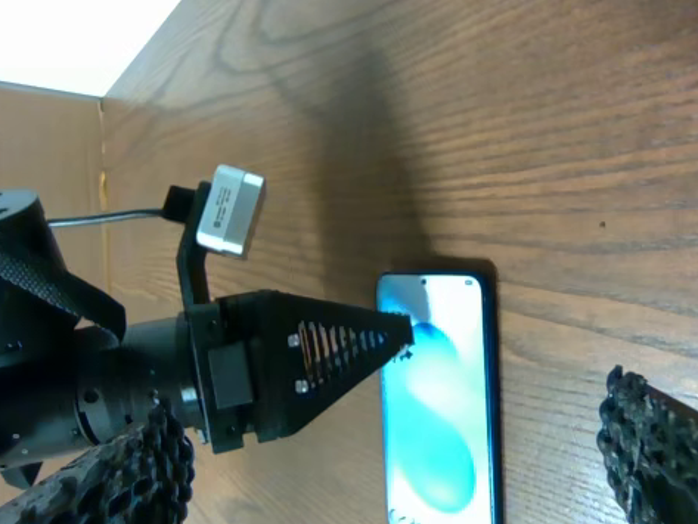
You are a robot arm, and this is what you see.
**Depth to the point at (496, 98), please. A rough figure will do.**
23 cm

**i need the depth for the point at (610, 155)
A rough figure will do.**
18 cm

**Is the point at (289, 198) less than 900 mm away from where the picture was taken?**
Yes

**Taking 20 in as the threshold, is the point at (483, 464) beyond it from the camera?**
No

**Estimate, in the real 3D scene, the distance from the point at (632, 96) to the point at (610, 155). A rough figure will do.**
2 cm

